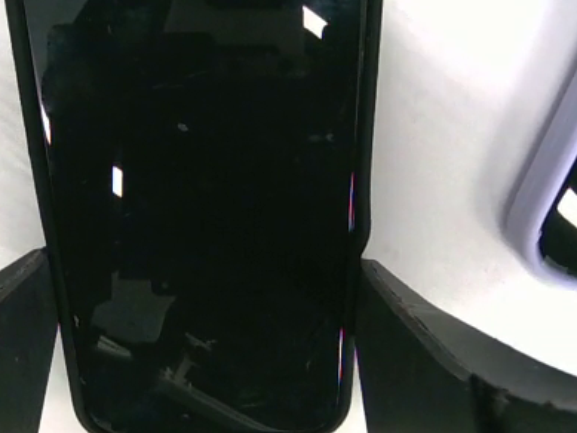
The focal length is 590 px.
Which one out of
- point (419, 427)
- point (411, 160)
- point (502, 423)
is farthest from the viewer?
point (411, 160)

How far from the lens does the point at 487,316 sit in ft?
0.53

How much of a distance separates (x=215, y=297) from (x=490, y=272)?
0.07 m

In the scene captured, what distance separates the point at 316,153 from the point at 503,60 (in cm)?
4.6

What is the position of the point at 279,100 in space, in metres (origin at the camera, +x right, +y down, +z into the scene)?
(-0.002, -0.025, 0.123)

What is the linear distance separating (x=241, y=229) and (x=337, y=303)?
3.1 cm

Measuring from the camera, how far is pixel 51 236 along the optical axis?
13.1 cm

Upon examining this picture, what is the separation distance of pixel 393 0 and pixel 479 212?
5.5 centimetres

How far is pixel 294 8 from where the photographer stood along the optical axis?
0.379 feet

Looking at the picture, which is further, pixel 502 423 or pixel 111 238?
pixel 111 238

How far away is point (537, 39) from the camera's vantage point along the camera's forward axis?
130 millimetres

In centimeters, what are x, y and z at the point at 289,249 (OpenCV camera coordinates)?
(0.0, 0.8, 13.7)

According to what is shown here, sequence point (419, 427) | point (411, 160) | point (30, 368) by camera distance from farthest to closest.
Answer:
point (411, 160), point (30, 368), point (419, 427)

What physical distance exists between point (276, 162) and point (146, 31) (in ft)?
0.13

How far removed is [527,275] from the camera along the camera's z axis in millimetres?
156

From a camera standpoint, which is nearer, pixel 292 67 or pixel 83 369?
pixel 292 67

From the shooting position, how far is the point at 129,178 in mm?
127

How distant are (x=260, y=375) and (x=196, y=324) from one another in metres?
0.02

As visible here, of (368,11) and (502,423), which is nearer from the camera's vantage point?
(502,423)

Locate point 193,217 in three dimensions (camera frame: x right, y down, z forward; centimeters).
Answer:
(-2.2, 0.0, 13.2)

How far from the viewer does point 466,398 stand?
7.9 cm

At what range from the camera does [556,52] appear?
5.19 inches

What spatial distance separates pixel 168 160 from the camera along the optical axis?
126 mm
